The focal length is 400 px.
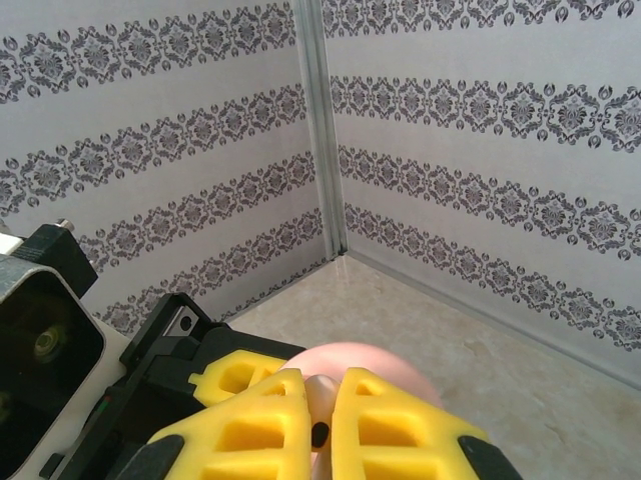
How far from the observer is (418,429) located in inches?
2.71

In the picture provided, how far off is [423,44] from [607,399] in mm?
551

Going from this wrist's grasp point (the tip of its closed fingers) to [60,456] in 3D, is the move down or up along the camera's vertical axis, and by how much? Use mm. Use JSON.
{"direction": "down", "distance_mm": 30}

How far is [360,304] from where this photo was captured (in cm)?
74.0

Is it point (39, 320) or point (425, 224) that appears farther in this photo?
point (425, 224)

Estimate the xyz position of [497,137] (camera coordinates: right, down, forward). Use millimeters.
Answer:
(248, -150, 549)

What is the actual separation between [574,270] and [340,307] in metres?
0.383

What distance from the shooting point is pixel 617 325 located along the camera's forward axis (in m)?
0.526

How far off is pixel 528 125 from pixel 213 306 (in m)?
0.632

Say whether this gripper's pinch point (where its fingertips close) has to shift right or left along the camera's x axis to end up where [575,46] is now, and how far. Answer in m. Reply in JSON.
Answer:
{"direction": "right", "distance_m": 0.284}

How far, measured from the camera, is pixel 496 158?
1.848 ft

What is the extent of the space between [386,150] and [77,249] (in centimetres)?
65.9

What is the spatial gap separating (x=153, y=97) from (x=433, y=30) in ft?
1.396

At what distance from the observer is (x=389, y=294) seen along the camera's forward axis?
75.4cm

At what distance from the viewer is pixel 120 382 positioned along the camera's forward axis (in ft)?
0.471

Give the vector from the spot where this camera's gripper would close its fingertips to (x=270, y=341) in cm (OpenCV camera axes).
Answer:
(-1.8, -0.2, 4.2)

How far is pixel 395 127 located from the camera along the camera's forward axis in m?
0.683

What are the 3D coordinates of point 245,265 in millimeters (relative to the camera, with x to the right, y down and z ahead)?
(-155, 44, 817)

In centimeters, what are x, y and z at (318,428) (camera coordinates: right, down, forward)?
(0.0, 4.0, 8.6)

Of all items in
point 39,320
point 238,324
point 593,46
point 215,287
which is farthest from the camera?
point 215,287

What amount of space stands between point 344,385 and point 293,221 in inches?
30.86

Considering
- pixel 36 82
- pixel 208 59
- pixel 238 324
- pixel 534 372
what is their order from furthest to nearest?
1. pixel 238 324
2. pixel 208 59
3. pixel 534 372
4. pixel 36 82

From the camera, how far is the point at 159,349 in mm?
139

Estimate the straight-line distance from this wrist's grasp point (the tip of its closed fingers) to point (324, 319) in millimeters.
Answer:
632

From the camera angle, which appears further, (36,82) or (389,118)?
(389,118)

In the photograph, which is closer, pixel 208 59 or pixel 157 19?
pixel 157 19

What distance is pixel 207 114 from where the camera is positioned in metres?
0.663
